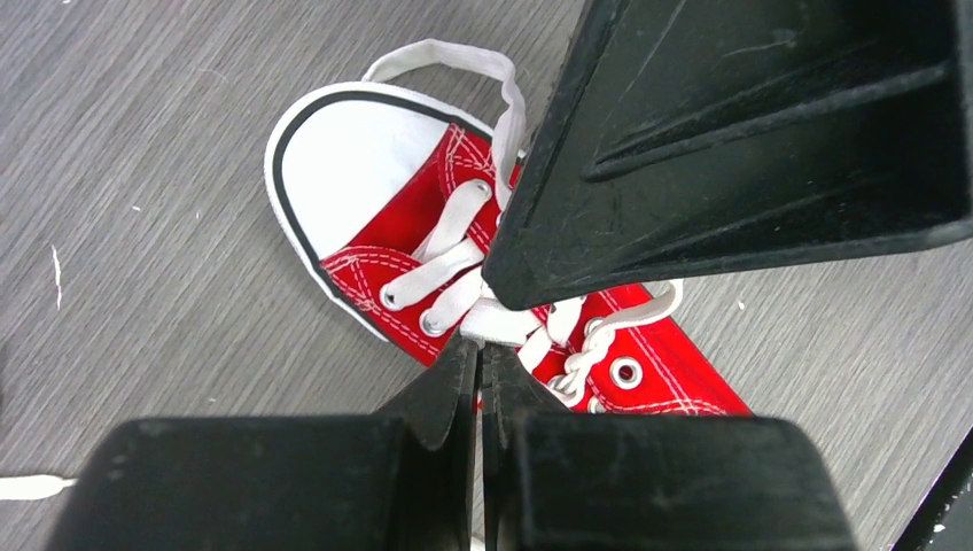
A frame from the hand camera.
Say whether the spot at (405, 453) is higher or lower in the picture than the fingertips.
In the picture, the spot at (405, 453) appears lower than the fingertips.
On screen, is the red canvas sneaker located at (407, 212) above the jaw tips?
Yes.
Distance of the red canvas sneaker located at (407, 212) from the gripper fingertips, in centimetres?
I'd put it at 5 centimetres.
